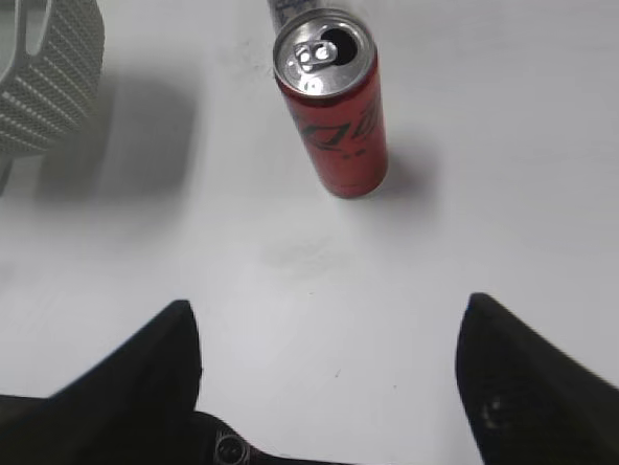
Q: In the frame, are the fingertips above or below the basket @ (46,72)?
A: Below
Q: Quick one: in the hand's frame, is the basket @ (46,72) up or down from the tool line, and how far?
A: Up by 34 millimeters
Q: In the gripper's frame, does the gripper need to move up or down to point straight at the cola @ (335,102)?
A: Up
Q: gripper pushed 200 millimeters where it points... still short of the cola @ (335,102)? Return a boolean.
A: False
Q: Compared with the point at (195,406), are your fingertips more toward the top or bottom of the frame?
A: Top
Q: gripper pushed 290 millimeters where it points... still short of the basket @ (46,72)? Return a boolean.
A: False
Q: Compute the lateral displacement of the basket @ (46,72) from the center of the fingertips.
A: Left by 155 millimeters
